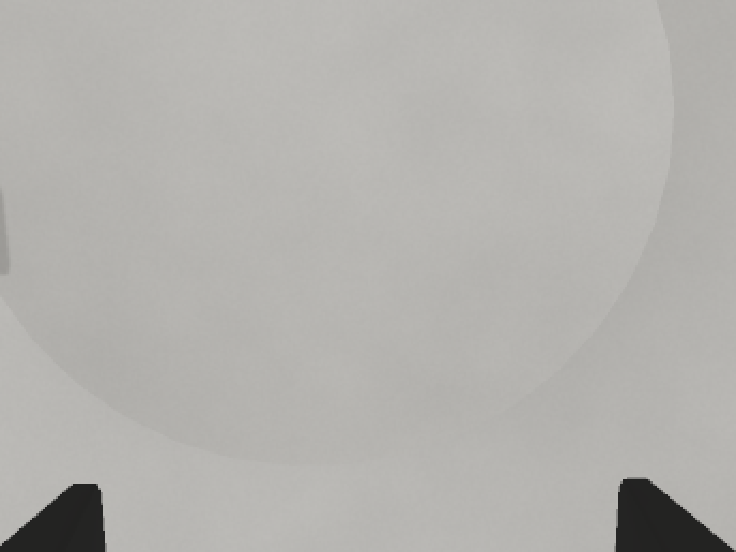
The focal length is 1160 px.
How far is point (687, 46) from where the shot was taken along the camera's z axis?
208 millimetres

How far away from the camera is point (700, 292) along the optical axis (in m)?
0.220

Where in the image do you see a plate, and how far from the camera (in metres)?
[311,155], 0.211 metres

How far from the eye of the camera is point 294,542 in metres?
0.231

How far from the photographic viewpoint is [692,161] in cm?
21.5

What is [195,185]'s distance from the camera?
212 mm

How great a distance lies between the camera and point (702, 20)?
0.674 ft
